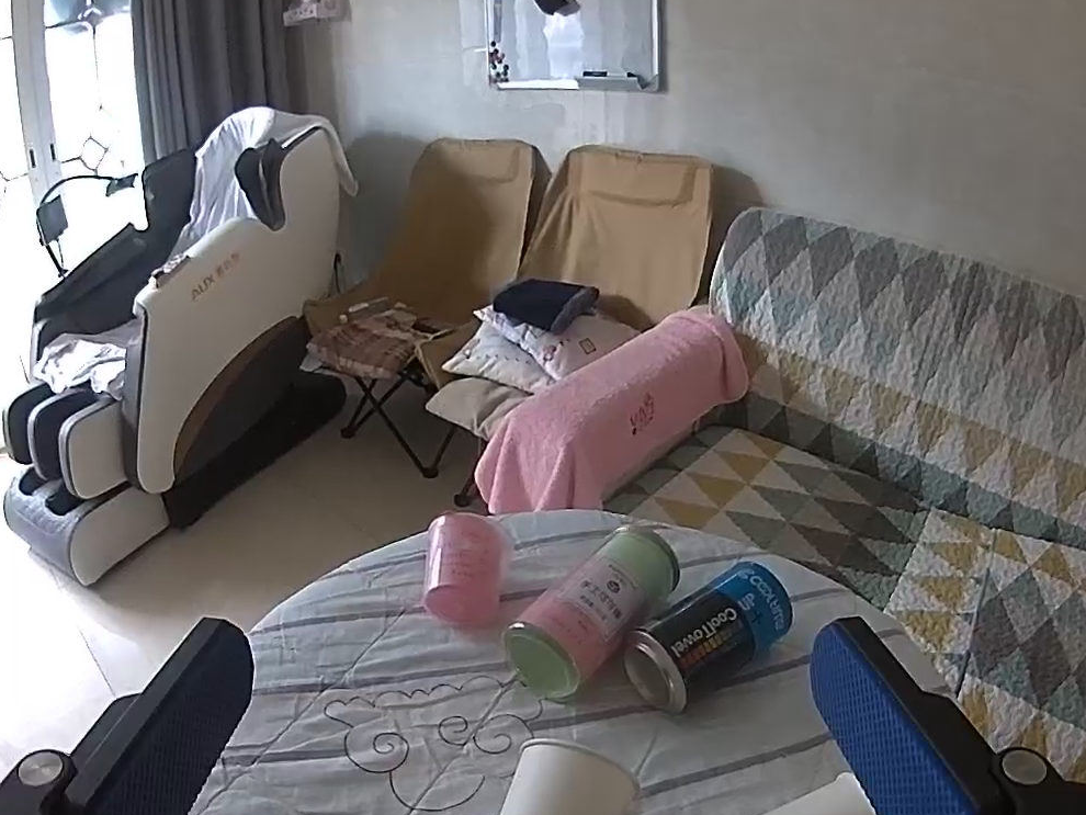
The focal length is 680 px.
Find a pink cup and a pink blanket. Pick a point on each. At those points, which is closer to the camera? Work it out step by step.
Pink cup: pixel (465, 559), depth ≈ 48.2 cm
Pink blanket: pixel (575, 441), depth ≈ 103.8 cm
Comparison: 48.2 < 103.8
Closer: pink cup
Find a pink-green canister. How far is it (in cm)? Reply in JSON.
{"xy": [563, 638], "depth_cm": 40.6}
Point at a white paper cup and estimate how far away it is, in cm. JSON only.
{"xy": [569, 797], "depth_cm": 30.7}
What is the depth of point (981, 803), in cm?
5.7
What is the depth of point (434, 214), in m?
2.05
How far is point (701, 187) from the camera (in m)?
1.46
